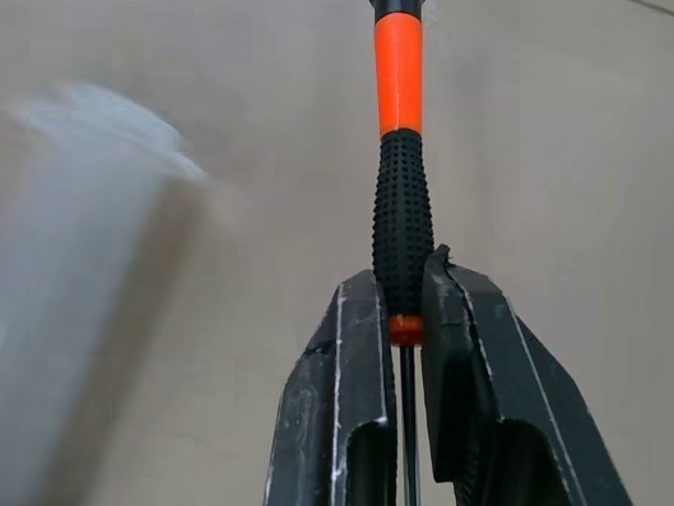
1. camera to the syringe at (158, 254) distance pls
I can't see the syringe here.
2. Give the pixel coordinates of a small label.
I can't see the small label here.
3. Next, the distance between the thin orange-and-black screwdriver at (400, 177) and the spot at (479, 143).
~74mm
